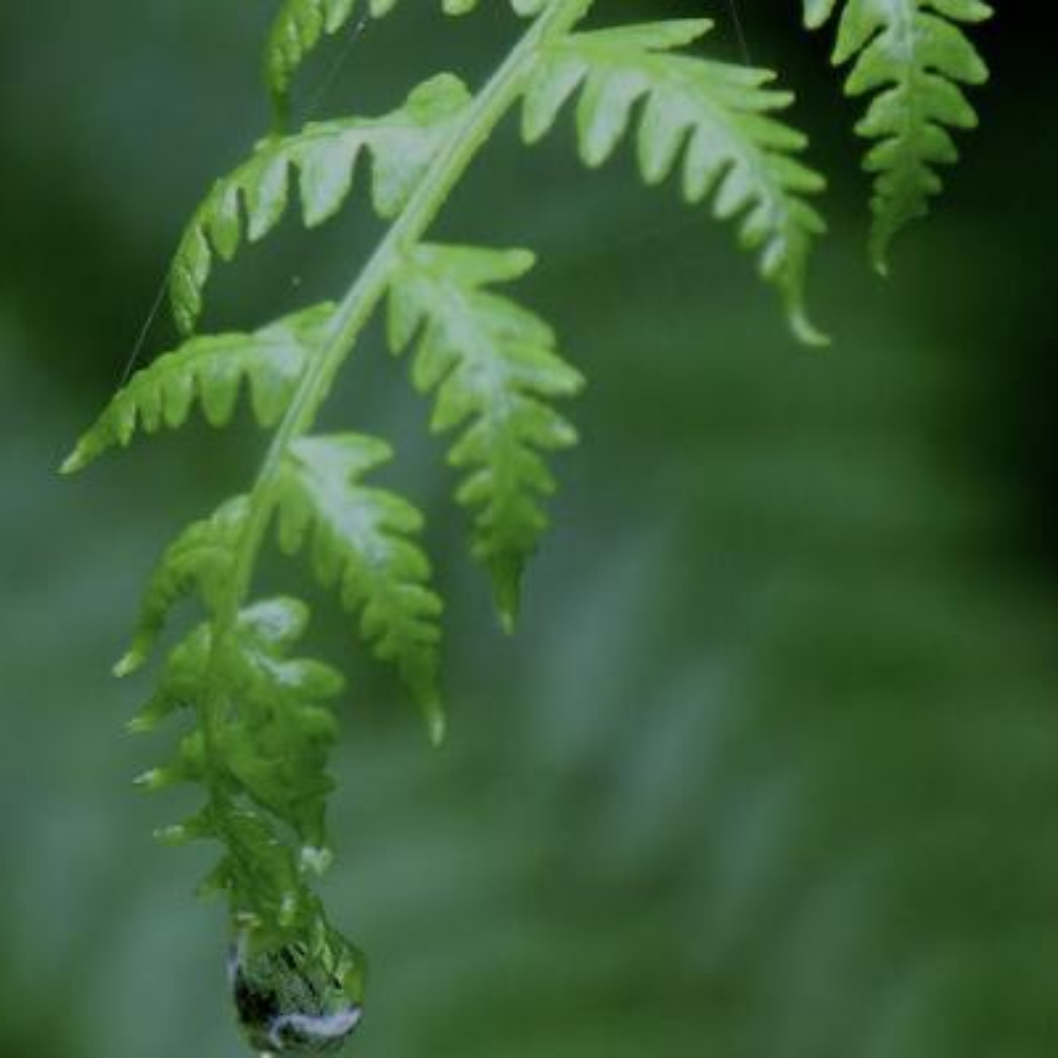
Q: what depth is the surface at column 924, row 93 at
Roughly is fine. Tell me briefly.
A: Roughly 6 inches.
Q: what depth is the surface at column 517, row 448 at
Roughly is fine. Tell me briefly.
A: Roughly 5 inches.
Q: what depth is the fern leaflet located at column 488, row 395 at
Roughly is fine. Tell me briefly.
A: Roughly 5 inches.
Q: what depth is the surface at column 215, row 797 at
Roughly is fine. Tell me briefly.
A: Roughly 6 inches.
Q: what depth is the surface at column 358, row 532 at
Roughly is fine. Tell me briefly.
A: Roughly 6 inches.
